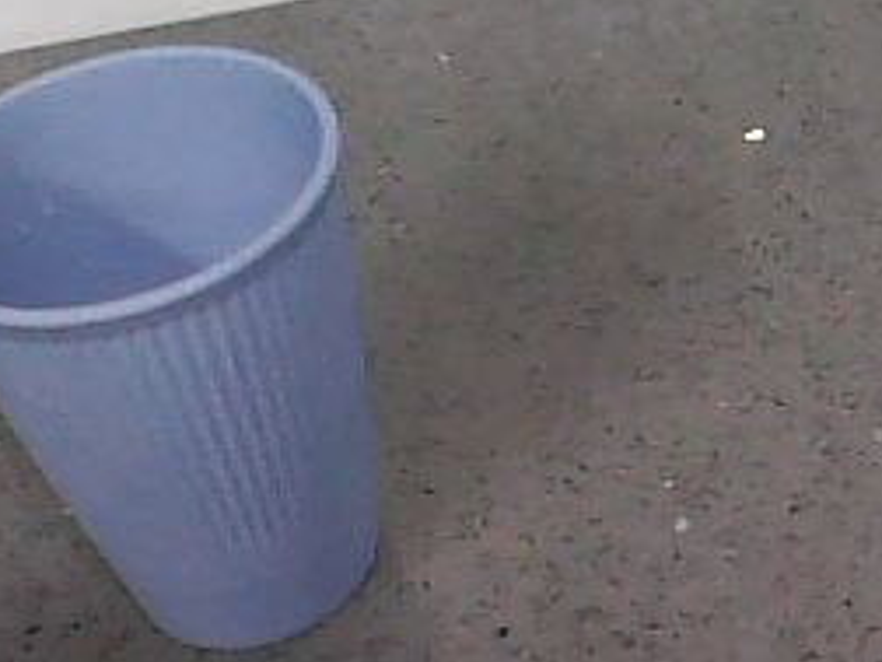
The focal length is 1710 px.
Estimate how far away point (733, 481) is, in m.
0.381
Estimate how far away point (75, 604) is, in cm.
38.0
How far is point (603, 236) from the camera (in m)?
0.451
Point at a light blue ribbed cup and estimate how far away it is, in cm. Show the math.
Position in the image: (124, 236)
Endpoints: (37, 79), (373, 545)
Size in the image = √((373 - 37)² + (545 - 79)²) = 575 px
Real size ≈ 11.6 cm
Depth = focal length · real size / size in the image = 1710 · 11.6 / 575 = 34.5 cm
